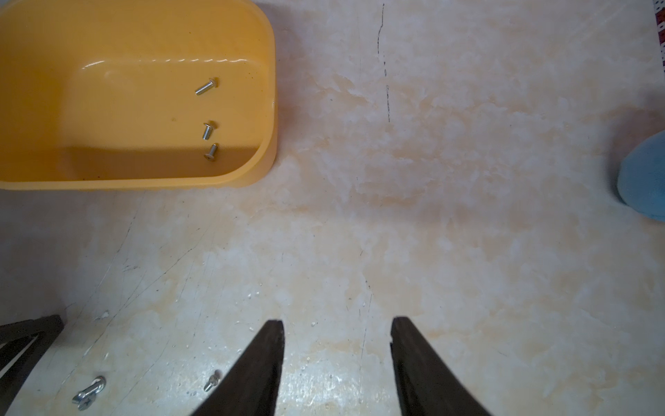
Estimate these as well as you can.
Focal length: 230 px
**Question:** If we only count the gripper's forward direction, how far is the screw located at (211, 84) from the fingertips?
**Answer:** 224 mm in the pointing direction.

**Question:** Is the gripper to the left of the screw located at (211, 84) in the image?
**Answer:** No

